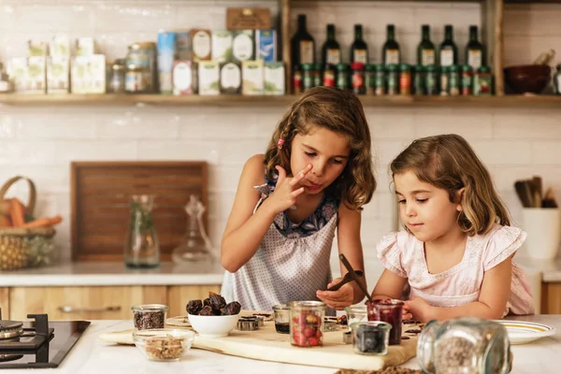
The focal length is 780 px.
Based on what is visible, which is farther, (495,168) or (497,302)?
(495,168)

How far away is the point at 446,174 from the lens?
2123 mm

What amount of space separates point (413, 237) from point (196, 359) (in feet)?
3.03

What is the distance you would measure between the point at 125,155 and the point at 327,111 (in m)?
1.80

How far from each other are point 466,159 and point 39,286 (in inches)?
75.0

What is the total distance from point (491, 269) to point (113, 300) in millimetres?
1739

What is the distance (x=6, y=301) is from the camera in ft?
10.5

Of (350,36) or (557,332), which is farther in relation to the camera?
(350,36)

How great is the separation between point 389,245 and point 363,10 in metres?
1.87

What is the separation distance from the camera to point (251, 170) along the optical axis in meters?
2.45

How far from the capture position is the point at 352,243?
243 centimetres

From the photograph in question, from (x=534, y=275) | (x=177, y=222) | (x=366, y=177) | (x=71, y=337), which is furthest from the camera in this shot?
(x=177, y=222)

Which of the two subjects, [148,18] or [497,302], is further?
[148,18]

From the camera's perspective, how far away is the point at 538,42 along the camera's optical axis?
3.90m

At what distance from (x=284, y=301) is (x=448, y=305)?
0.57 m

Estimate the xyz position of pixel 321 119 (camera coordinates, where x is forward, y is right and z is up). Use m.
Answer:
(2.22, 0.12, 0.19)

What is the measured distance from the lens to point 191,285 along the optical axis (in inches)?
127

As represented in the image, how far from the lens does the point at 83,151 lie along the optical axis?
3.78m

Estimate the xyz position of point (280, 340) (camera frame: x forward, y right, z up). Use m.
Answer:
(1.63, 0.00, -0.32)

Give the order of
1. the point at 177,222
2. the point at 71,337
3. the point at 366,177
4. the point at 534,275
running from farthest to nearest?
the point at 177,222, the point at 534,275, the point at 366,177, the point at 71,337

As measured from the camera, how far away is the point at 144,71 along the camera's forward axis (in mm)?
3600

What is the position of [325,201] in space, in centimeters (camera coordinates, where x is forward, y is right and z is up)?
(250, 15, -5)

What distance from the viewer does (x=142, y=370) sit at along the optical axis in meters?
1.46
